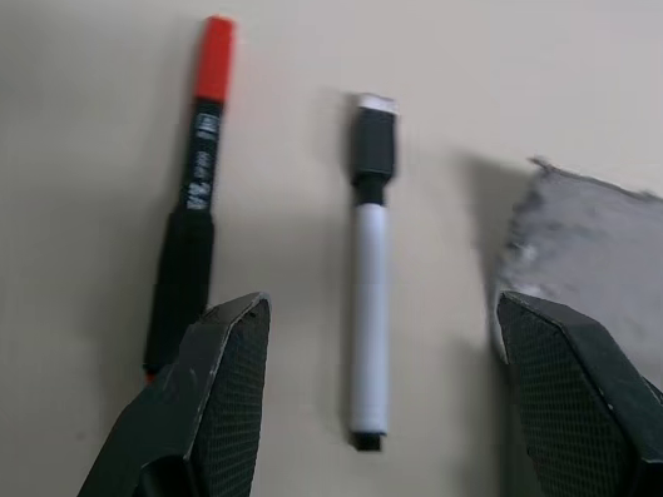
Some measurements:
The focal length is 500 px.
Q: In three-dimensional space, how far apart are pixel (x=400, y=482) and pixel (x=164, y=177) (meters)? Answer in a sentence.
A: The straight-line distance between pixel (x=400, y=482) and pixel (x=164, y=177) is 0.106 m.
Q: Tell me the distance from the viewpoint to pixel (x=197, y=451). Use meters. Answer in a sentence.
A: The depth at pixel (x=197, y=451) is 0.061 m.
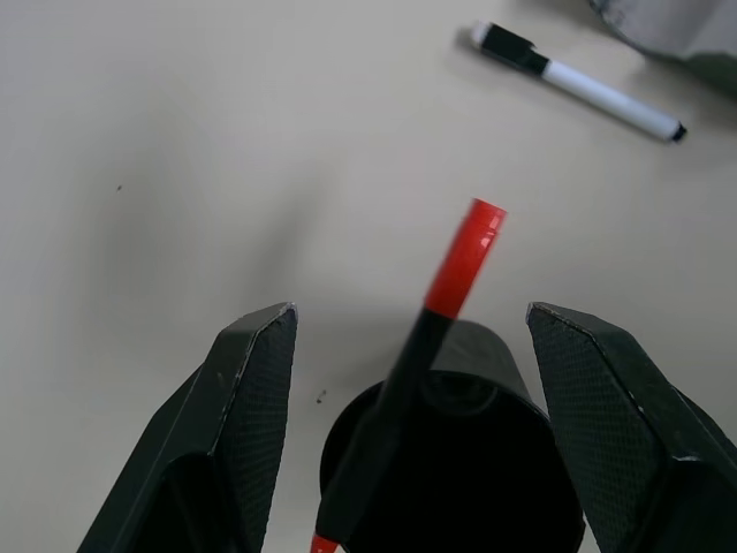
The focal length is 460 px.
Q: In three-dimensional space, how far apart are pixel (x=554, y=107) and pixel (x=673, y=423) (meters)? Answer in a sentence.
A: The straight-line distance between pixel (x=554, y=107) and pixel (x=673, y=423) is 0.186 m.
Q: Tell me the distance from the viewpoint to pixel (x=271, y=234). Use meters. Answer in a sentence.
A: The depth at pixel (x=271, y=234) is 0.258 m.
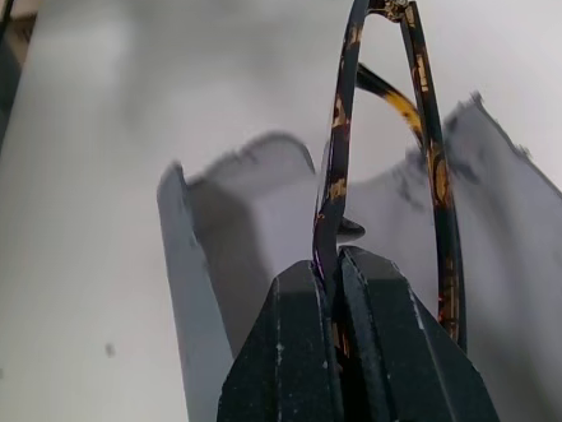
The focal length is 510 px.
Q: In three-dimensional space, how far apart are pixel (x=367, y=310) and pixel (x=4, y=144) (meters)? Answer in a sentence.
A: The straight-line distance between pixel (x=367, y=310) and pixel (x=4, y=144) is 0.245 m.
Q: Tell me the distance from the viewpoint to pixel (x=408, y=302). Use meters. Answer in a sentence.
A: The depth at pixel (x=408, y=302) is 0.072 m.
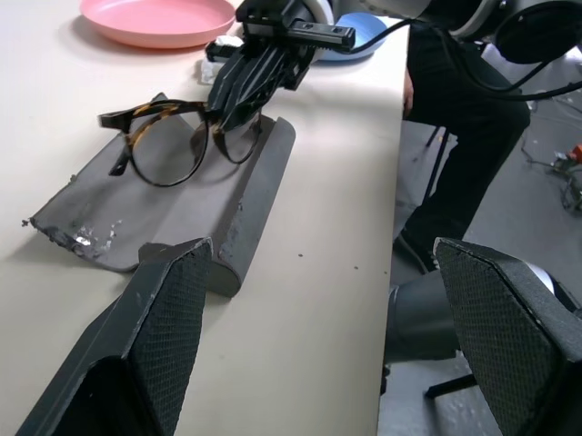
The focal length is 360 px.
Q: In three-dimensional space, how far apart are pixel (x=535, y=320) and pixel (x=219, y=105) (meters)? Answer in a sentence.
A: The straight-line distance between pixel (x=535, y=320) and pixel (x=219, y=105) is 0.243 m.
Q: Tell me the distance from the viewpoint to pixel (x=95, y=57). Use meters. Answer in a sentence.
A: The depth at pixel (x=95, y=57) is 0.399 m.
